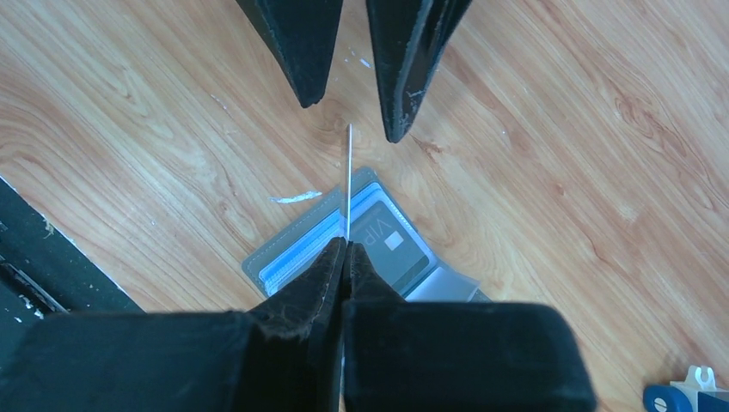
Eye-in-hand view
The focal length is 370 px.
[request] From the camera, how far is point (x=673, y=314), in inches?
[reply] It's 11.7 in away.
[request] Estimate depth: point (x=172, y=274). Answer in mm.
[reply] Roughly 219 mm from the viewpoint.
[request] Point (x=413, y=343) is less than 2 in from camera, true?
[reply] yes
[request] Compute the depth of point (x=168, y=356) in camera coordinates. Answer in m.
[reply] It's about 0.031 m away.
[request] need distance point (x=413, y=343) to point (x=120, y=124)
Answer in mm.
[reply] Looks like 248 mm.
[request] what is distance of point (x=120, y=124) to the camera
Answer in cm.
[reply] Estimated at 22.1 cm.
